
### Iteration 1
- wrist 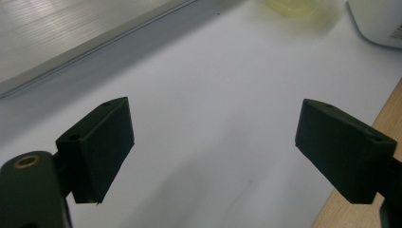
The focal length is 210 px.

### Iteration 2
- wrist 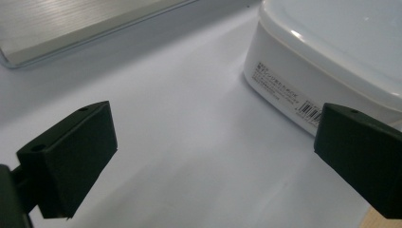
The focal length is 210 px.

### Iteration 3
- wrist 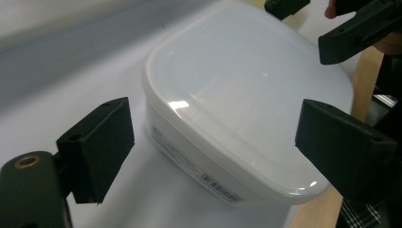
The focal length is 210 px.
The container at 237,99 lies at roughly 4 inches from the camera.
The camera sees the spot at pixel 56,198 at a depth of 2 inches.
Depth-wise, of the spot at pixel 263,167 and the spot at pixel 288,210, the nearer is the spot at pixel 263,167.
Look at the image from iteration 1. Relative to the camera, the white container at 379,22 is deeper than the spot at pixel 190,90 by 2 inches.
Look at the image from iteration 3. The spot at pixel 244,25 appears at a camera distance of 6 inches.
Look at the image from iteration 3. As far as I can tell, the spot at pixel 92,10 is 7 inches from the camera.
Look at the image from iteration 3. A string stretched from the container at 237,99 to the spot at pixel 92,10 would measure 6 inches.
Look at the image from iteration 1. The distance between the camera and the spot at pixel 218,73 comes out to 8 inches.
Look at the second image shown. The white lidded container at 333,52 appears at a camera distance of 4 inches.
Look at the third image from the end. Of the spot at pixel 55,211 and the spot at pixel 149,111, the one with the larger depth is the spot at pixel 149,111.
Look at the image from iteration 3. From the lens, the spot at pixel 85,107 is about 6 inches away.
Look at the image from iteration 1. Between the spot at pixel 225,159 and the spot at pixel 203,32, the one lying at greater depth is the spot at pixel 203,32.
